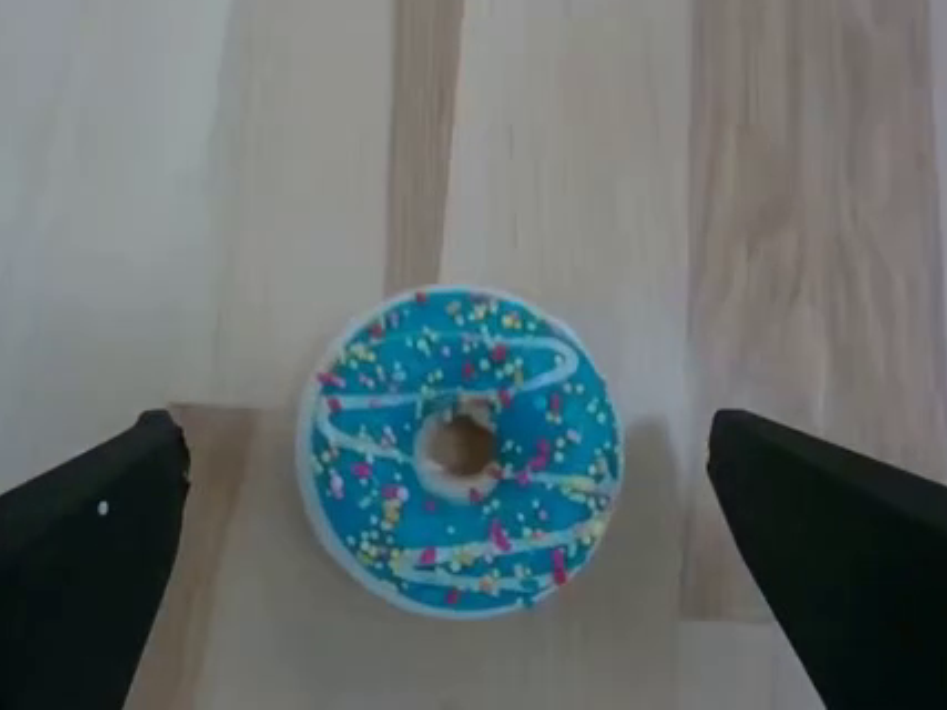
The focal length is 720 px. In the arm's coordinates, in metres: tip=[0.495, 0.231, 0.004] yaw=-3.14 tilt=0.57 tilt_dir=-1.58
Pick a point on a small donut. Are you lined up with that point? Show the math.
Small donut: pixel (457, 420)
Spot straight below the gripper: (454, 437)
Offset right in the picture ~ 0.000 m
Offset up in the picture ~ 0.003 m
Picture right, in the arm's axes = (cos(yaw), sin(yaw)) = (cos(-3.14), sin(-3.14)) = (-1.000, -0.002)
Picture up, in the arm's axes = (-sin(yaw), cos(yaw)) = (0.002, -1.000)
Move = offset right * picture right + offset up * picture up = 0.000 * (-1.000, -0.002) + 0.003 * (0.002, -1.000) = (0.000, -0.003) m
Goal = tip + move = (0.495, 0.231) + (0.000, -0.003) = (0.495, 0.228) m
Length of the move = sqrt(0.000**2 + (-0.003)**2) = 0.003 m
Lined up (within 0.02 m)? 0.003 < 0.02, so yes
